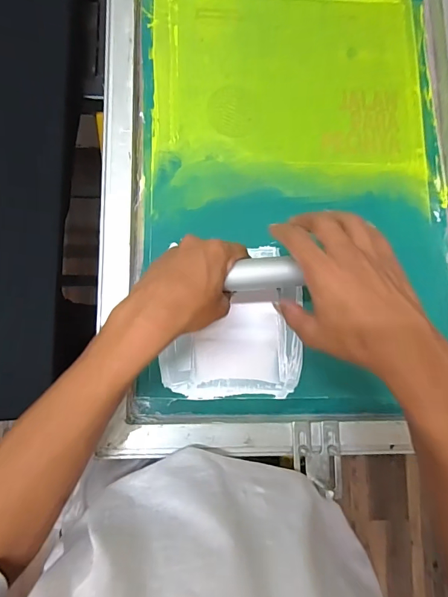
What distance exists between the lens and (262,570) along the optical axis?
25.9cm

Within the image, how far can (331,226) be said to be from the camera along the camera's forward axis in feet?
1.091

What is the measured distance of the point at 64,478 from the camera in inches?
10.74

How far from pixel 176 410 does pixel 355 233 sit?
0.880ft

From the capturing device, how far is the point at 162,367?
0.453 meters

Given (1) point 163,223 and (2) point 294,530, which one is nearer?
(2) point 294,530

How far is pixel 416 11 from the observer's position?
567 millimetres

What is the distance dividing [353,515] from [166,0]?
1.420 m

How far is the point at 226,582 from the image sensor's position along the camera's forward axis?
0.797 feet

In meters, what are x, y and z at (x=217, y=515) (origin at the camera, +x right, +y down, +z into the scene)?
(-0.007, 0.166, 0.303)

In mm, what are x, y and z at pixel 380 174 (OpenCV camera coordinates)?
(195, -158, 524)

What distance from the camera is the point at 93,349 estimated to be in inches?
11.25

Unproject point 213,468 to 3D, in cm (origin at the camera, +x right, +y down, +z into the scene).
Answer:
(-1.2, 16.0, 37.4)

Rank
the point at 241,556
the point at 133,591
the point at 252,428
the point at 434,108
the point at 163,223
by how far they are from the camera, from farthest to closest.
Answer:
the point at 434,108, the point at 163,223, the point at 252,428, the point at 241,556, the point at 133,591

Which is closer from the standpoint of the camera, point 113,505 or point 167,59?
point 113,505

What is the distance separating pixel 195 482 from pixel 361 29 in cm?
59.8

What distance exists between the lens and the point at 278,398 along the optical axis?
0.468m

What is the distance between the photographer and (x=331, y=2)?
1.798 ft

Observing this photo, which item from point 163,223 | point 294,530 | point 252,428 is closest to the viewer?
point 294,530

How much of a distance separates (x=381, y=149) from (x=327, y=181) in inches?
3.33

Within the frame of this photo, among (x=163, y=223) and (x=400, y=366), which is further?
(x=163, y=223)

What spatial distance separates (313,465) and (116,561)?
246mm

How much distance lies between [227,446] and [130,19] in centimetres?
52.6
